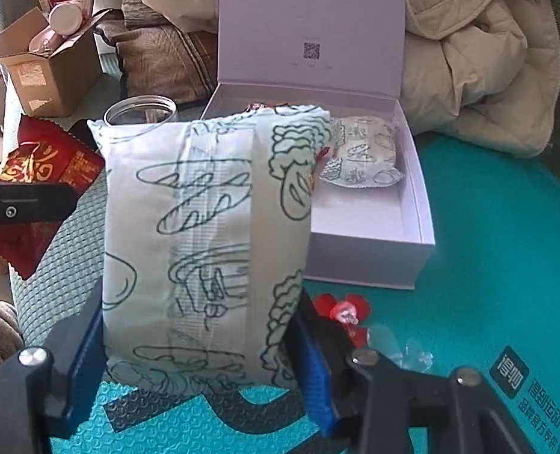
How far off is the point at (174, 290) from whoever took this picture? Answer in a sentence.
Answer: In camera coordinates, the point at (174, 290) has a depth of 8.8 cm.
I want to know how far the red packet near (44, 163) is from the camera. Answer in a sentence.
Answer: In this image, the depth of the red packet near (44, 163) is roughly 15.0 cm.
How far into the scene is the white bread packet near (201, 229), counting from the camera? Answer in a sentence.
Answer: Judging by eye, the white bread packet near (201, 229) is 8.9 cm from the camera.
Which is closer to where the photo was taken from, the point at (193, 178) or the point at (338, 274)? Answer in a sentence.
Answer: Checking the point at (193, 178) against the point at (338, 274), the one with less depth is the point at (193, 178).
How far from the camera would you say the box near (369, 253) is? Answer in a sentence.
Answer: The box near (369, 253) is at a depth of 28.2 cm.
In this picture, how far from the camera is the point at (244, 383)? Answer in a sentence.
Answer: The point at (244, 383) lies at roughly 9.6 cm from the camera.
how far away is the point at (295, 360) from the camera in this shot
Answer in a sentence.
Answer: The point at (295, 360) has a depth from the camera of 9.7 cm.
